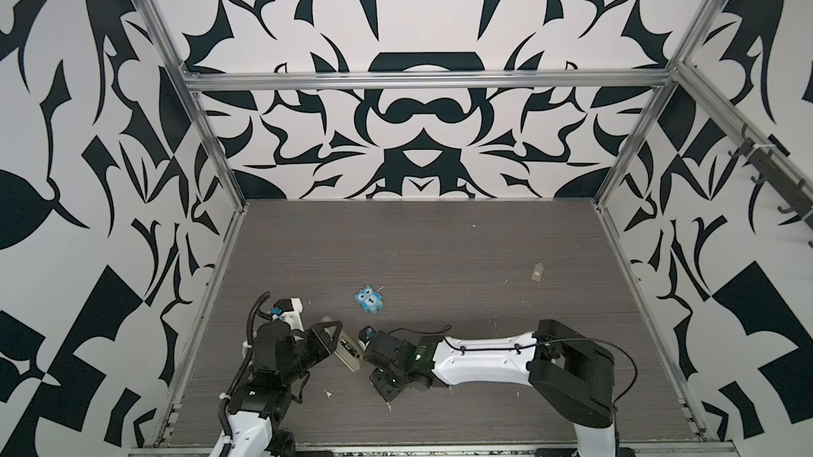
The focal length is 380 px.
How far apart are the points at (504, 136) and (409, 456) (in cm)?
85.1
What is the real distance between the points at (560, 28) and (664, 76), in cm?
30.3
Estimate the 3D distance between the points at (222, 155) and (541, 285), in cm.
98.2
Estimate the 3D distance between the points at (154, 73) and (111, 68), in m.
0.150
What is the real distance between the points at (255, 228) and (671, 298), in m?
1.188
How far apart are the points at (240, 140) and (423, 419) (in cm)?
88.3
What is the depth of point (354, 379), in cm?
87.4
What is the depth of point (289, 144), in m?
1.108
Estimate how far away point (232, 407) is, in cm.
58.7
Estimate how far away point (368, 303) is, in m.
0.977
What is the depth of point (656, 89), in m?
0.965
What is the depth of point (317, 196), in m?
1.260
